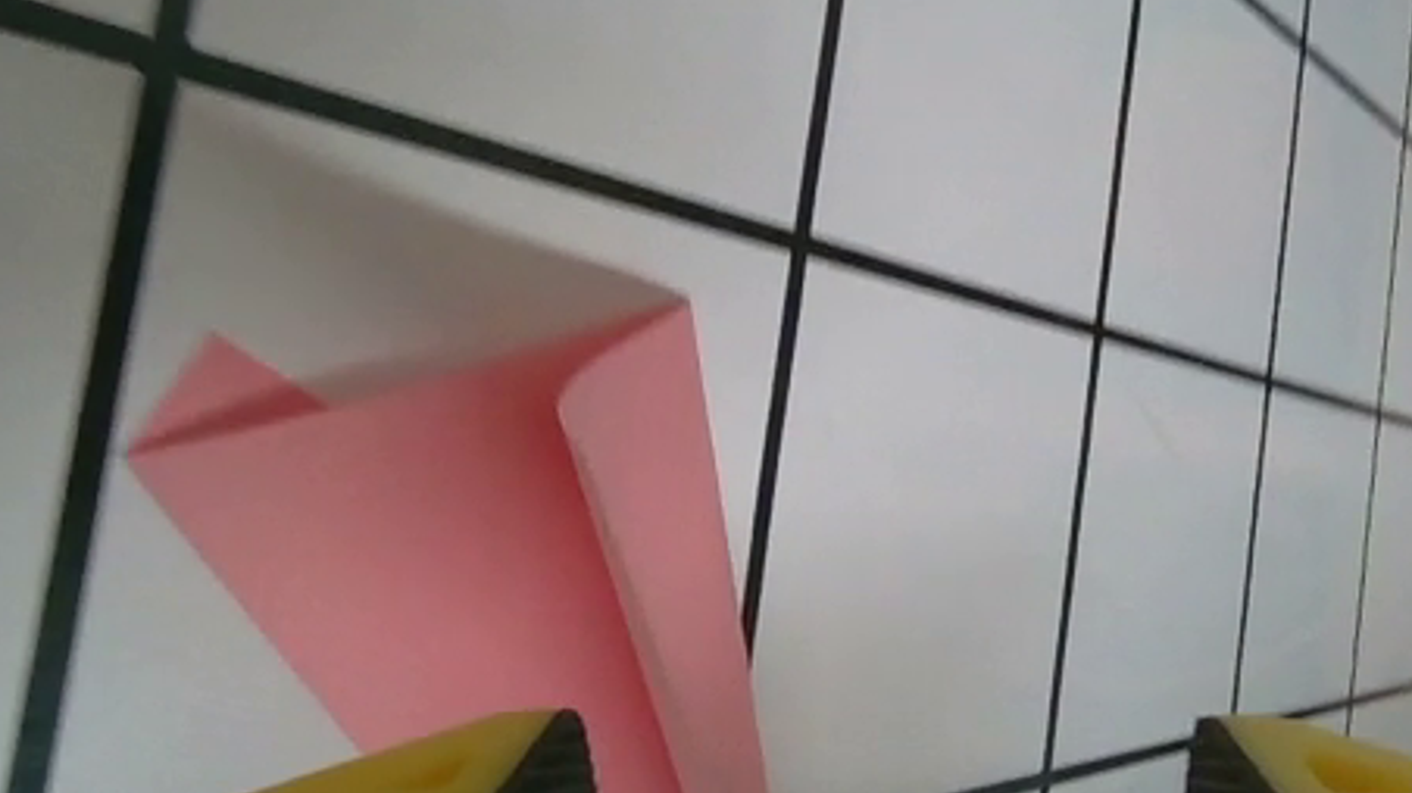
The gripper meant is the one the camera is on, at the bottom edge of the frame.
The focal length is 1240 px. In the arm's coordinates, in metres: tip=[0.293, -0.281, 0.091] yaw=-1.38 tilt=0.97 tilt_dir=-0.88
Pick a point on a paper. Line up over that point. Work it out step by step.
Paper: pixel (485, 538)
Spot straight below the gripper: (327, 583)
Offset right in the picture ≈ 0.022 m
Offset up in the picture ≈ 0.001 m
Picture right, in the arm's axes = (cos(yaw), sin(yaw)) = (cos(-1.38), sin(-1.38)) = (0.190, -0.982)
Picture up, in the arm's axes = (-sin(yaw), cos(yaw)) = (0.982, 0.190)
Move = offset right × picture right + offset up × picture up = 0.022 × (0.190, -0.982) + 0.001 × (0.982, 0.190) = (0.005, -0.021) m
Goal = tip + move = (0.293, -0.281) + (0.005, -0.021) = (0.298, -0.302) m
Length of the move = √(0.005² + (-0.021)²) = 0.022 m
Lined up to begin with (within 0.02 m)? 0.022 ≥ 0.02, so no
